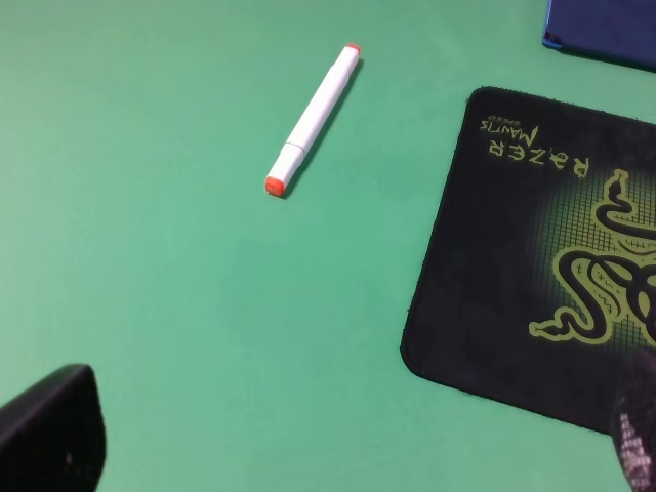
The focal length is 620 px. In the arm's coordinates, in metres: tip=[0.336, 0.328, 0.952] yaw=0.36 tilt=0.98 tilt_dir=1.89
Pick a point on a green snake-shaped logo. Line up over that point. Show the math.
Green snake-shaped logo: pixel (611, 284)
Going straight down, the gripper lands: below the image
Offset right in the image ≈ 0.189 m
Offset up in the image ≈ 0.154 m
Image right, in the arm's axes = (cos(yaw), sin(yaw)) = (cos(0.36), sin(0.36)) = (0.936, 0.352)
Image up, in the arm's axes = (-sin(yaw), cos(yaw)) = (-0.352, 0.936)
Move = offset right · image right + offset up · image up = 0.189 · (0.936, 0.352) + 0.154 · (-0.352, 0.936) = (0.123, 0.211) m
New position = tip + move = (0.336, 0.328) + (0.123, 0.211) = (0.459, 0.539) m
Length of the move = √(0.123² + 0.211²) = 0.244 m
Lined up before moving (within 0.02 m)? 0.244 ≥ 0.02, so no
